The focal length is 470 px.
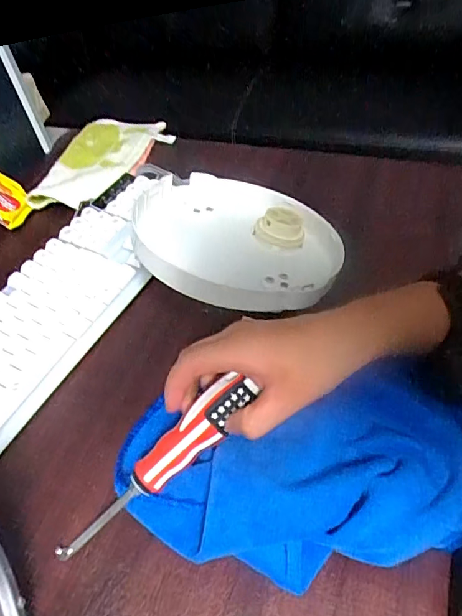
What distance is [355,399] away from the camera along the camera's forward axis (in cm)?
34.5

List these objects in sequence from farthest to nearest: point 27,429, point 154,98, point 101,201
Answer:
point 154,98 → point 101,201 → point 27,429

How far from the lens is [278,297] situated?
38.5 cm

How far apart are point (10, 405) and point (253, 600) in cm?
24.3

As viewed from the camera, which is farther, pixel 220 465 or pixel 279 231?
pixel 279 231

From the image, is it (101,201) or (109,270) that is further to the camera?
(101,201)

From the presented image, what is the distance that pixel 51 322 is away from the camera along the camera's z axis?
44.5 cm

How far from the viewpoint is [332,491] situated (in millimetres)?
289

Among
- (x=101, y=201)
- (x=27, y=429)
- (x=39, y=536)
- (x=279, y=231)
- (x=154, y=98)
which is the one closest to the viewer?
(x=39, y=536)

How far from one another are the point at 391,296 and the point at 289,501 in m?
0.16

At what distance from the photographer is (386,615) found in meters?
0.28

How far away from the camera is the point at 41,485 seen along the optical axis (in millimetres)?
357

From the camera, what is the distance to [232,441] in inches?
12.58

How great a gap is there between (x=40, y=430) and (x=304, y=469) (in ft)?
0.72

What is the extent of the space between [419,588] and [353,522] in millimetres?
63

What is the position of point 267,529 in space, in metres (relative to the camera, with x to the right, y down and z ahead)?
(0.022, 0.133, 0.280)

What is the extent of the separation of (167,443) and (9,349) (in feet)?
0.66

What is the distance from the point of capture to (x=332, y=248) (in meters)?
0.47

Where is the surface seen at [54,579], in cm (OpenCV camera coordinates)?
(-11.8, 18.1, 31.2)

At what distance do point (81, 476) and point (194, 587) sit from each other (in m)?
0.12

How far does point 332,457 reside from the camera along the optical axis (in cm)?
31.5

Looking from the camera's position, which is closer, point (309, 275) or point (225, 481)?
point (225, 481)

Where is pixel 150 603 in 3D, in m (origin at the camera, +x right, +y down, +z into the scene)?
(-0.052, 0.190, 0.300)
